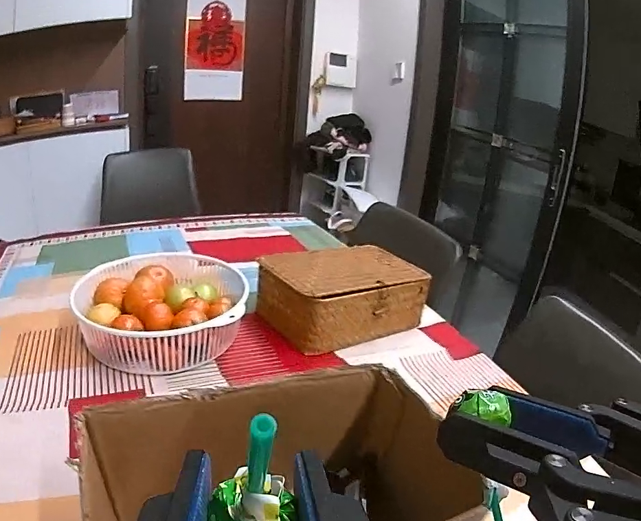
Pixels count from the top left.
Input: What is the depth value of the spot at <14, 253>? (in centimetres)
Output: 83.9 cm.
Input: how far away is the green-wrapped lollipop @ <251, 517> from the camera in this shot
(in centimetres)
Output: 8.8 cm.
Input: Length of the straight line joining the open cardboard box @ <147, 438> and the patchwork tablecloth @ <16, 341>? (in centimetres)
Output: 43.1 cm.
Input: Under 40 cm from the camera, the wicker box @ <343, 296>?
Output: Nope.
